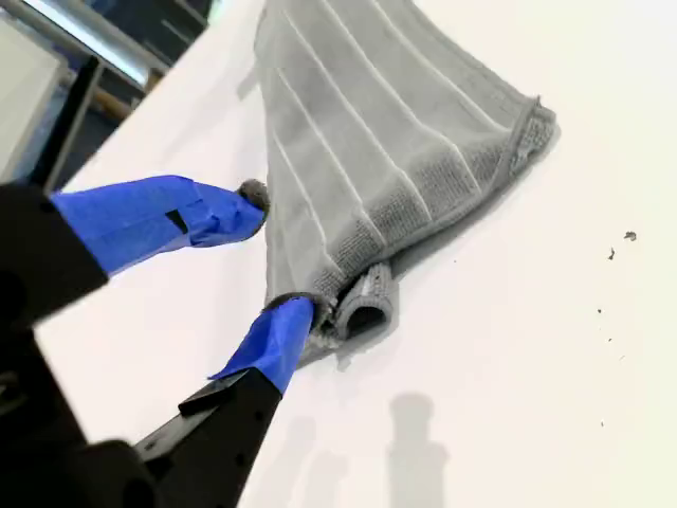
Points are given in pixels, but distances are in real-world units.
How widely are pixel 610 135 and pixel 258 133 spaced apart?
26.3 centimetres

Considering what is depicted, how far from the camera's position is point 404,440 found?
185mm

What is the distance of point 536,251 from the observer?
0.571ft

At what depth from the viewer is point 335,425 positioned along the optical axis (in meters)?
0.211

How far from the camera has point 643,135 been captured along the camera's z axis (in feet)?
0.533

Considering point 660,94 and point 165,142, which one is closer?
point 660,94

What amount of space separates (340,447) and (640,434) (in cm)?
11.5

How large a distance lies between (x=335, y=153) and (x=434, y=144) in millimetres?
63

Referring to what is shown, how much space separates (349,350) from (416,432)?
2.01 inches

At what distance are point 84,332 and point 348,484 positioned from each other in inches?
13.26

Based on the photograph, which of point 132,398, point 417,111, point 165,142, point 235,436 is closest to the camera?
point 235,436

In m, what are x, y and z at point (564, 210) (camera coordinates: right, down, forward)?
(0.080, -0.015, 0.173)

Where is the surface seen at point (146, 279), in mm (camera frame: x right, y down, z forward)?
(-159, 22, 390)

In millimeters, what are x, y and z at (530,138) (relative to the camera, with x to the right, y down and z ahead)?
(73, -44, 185)

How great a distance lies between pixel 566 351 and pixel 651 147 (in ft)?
0.241

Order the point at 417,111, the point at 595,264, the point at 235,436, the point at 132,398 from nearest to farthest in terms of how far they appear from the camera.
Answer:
the point at 235,436 → the point at 595,264 → the point at 417,111 → the point at 132,398

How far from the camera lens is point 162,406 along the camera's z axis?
0.990 ft

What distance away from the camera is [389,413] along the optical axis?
0.194m

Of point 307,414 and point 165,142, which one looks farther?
point 165,142

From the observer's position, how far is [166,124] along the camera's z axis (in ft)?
1.744

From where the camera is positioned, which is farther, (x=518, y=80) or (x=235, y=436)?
(x=518, y=80)

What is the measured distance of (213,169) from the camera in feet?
1.329

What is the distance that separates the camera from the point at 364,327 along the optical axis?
0.718 feet
